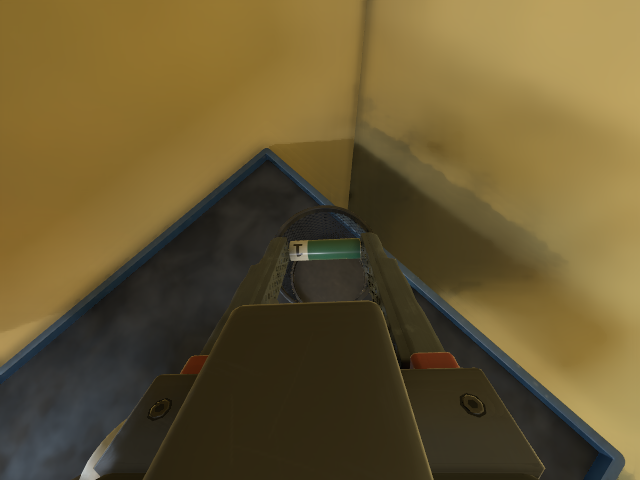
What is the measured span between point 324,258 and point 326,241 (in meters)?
0.012

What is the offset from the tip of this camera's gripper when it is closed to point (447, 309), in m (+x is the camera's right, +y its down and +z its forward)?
(0.125, 0.065, 0.073)

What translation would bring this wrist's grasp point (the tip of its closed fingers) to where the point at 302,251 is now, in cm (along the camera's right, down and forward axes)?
(-1.5, 0.4, -0.5)

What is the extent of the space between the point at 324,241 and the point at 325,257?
0.011 metres

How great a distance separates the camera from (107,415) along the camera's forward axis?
0.243 meters

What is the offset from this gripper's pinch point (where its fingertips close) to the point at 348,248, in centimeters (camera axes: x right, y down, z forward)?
(1.6, 0.1, -0.8)

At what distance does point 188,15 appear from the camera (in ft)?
0.576

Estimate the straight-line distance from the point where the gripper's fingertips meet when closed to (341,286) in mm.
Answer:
107

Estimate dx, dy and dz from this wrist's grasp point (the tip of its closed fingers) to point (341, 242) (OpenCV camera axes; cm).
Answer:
(1.2, -0.2, -0.6)

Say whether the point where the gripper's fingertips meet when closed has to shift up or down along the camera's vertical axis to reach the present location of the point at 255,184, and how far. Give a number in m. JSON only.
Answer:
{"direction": "up", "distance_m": 0.076}

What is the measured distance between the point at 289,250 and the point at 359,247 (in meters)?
0.047

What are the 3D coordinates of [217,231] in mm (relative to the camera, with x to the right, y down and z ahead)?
(-126, -10, 297)

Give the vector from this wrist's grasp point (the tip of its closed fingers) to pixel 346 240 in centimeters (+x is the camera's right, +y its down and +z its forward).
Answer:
(1.5, -0.4, -0.5)

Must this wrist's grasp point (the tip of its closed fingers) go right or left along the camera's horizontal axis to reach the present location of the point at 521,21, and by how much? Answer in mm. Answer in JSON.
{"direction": "right", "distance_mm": 166}

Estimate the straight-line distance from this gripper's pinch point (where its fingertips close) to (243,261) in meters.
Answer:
0.148

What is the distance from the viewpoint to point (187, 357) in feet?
0.834

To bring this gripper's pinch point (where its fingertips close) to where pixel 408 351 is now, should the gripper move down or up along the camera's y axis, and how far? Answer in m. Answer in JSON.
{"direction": "down", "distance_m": 0.031}

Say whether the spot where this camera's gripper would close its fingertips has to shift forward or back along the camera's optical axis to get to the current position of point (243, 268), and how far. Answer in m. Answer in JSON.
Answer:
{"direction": "forward", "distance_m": 0.111}

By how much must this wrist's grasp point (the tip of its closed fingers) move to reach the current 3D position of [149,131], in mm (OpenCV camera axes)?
(-150, -98, 41)

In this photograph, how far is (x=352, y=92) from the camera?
386 millimetres
